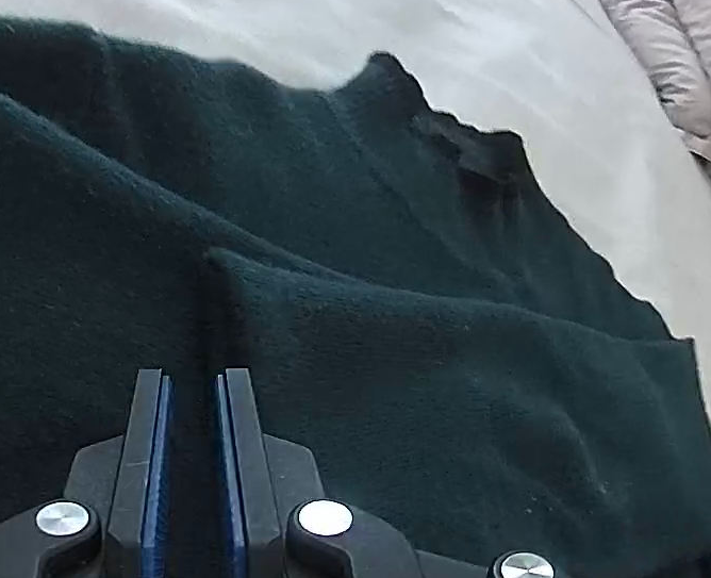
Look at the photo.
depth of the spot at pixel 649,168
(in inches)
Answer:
25.4 inches
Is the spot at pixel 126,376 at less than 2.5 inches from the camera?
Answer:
no
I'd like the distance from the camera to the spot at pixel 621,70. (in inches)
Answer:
31.3 inches
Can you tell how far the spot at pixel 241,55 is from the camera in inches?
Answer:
9.2 inches
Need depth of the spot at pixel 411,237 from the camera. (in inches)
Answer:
9.9 inches
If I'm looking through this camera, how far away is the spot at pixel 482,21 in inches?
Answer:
18.0 inches
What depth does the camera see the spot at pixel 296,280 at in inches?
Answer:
7.0 inches
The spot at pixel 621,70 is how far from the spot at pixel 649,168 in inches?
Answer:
8.7 inches
